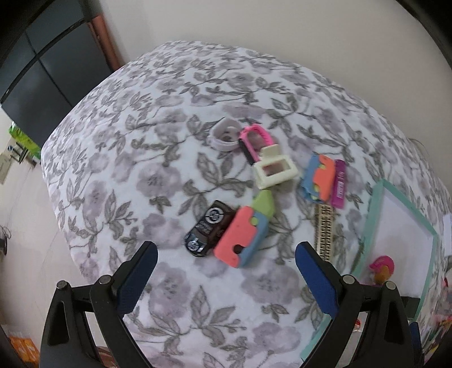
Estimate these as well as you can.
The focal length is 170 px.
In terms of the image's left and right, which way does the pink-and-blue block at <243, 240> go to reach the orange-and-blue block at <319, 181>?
right
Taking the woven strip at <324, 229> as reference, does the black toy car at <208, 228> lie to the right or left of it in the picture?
left
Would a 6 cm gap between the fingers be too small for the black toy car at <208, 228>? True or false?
false
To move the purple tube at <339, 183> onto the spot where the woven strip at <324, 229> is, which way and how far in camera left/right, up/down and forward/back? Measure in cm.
4.2 cm to the left, then 5.9 cm down, then 2.5 cm back
